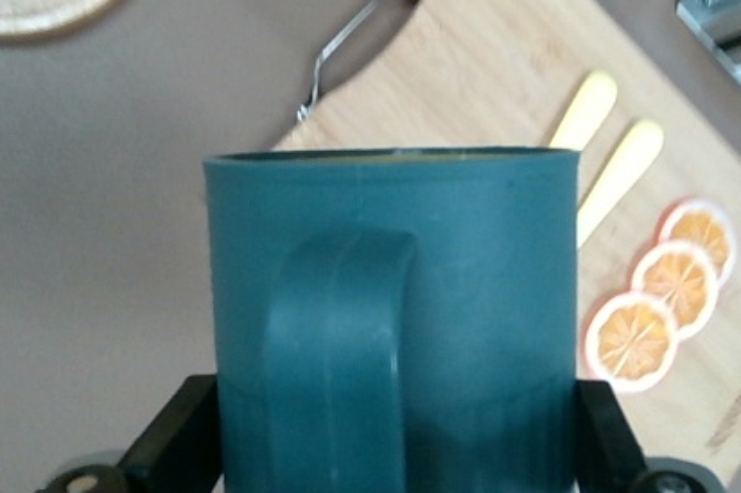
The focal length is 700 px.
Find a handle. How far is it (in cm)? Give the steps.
Position in the image: (341, 284)
Edges: (267, 406), (402, 411)
Apparent size = √((402 − 267)² + (411 − 406)²) = 135 px
True size ≈ 1.9 cm
Distance from the camera = focal length × true size / apparent size = 700 × 1.9 / 135 = 9.9 cm
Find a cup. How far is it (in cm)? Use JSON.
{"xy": [393, 287], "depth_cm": 10.2}
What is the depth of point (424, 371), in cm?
11.4
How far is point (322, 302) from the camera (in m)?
0.099
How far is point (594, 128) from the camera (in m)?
0.401
